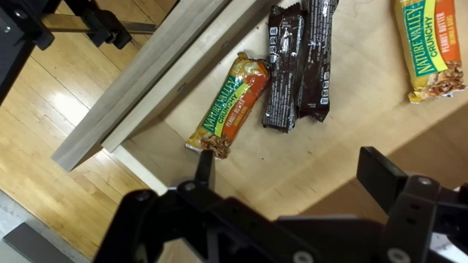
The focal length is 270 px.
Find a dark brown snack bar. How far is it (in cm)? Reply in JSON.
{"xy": [312, 100], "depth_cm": 27.0}
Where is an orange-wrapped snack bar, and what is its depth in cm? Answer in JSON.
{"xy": [213, 136], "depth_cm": 29.7}
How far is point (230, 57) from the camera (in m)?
0.290
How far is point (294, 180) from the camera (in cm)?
33.0
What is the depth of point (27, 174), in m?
1.290
